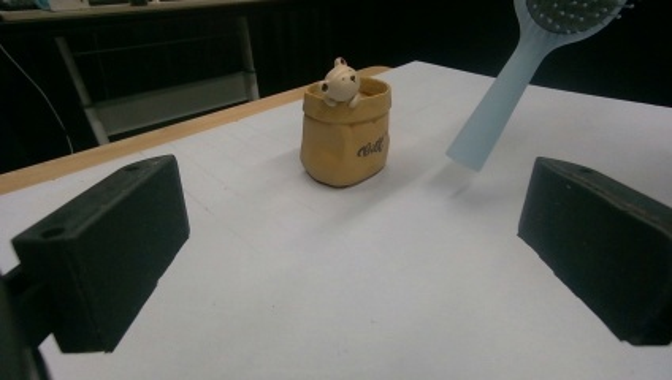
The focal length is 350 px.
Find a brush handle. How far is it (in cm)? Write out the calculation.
Position in the image: (469, 149)
Edges: (489, 92), (514, 108)
Span in pixels = √((514 - 489)² + (108 - 92)²) = 30 px
Real span ≈ 2.3 cm
Distance from the camera = focal length · real span / span in pixels = 350 · 2.3 / 30 = 26.8 cm
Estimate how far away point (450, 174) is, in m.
0.323
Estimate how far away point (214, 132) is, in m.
0.417
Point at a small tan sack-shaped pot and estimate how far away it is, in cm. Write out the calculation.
Position in the image: (346, 136)
Edges: (302, 130), (386, 133)
Span in pixels = √((386 - 302)² + (133 - 130)²) = 84 px
Real span ≈ 7.4 cm
Distance from the camera = focal length · real span / span in pixels = 350 · 7.4 / 84 = 30.8 cm
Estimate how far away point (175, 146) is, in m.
0.385
